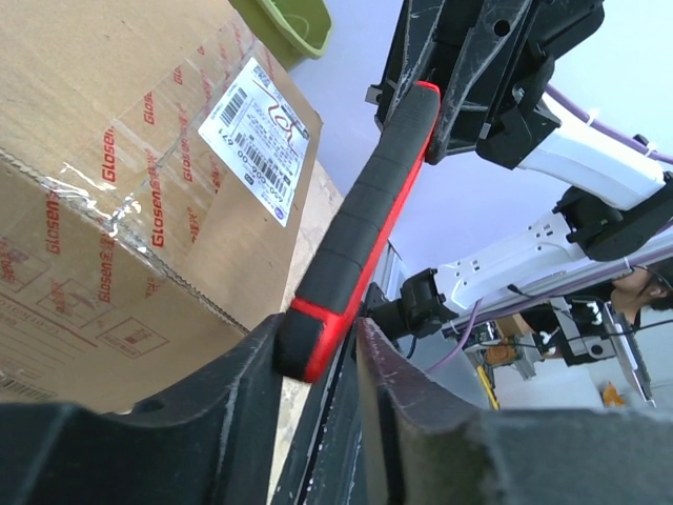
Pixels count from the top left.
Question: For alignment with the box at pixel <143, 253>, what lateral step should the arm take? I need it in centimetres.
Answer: left: 6.8 centimetres

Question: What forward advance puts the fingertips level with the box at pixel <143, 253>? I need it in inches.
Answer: 1.0 inches

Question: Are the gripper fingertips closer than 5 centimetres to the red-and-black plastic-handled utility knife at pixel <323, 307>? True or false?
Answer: true

